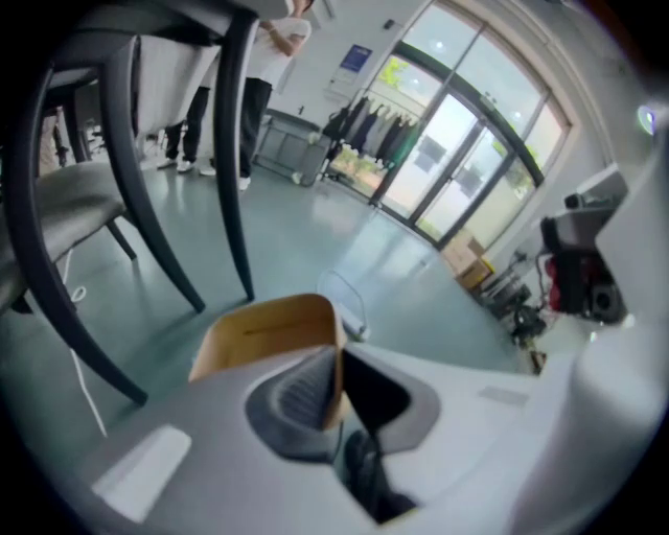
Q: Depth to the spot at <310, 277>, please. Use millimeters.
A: 778 mm
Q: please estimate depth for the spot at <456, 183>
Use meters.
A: 2.090 m
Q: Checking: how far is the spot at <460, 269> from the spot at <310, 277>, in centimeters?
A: 248.3 cm
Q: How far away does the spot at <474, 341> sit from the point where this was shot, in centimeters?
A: 110.0 cm
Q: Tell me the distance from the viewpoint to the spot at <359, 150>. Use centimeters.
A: 172.3 cm
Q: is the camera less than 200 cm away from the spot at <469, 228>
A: nope
